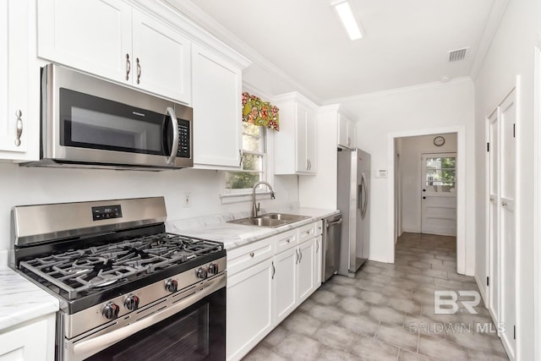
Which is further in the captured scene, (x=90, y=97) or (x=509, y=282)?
(x=509, y=282)

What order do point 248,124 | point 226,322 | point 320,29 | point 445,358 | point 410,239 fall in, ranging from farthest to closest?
point 410,239 → point 248,124 → point 320,29 → point 445,358 → point 226,322

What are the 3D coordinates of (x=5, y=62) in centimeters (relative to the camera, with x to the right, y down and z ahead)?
(-100, -45, 102)

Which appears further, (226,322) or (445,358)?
(445,358)

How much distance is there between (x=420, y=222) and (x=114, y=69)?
6950mm

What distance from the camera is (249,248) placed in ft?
6.18

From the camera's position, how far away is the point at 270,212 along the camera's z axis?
3.24 m

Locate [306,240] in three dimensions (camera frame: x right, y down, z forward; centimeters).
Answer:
(36, 60, 273)

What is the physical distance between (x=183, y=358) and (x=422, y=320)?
2156mm

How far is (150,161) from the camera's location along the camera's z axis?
150cm

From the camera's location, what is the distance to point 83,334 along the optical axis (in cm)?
94

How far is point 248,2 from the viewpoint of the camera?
7.11 feet

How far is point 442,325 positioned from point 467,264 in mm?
1749

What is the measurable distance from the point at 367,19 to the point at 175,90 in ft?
5.99

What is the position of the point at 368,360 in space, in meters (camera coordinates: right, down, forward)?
(0.69, 1.28, 1.93)

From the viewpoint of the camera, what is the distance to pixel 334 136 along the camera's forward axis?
3670 millimetres

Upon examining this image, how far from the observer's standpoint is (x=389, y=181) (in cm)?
419

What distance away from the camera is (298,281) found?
259 cm

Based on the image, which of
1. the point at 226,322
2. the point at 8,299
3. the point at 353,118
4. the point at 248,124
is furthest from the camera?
the point at 353,118

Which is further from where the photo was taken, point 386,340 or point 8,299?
point 386,340

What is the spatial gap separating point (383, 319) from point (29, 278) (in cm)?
259

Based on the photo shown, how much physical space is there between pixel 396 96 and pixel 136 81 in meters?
3.89

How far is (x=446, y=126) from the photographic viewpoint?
3.84 m
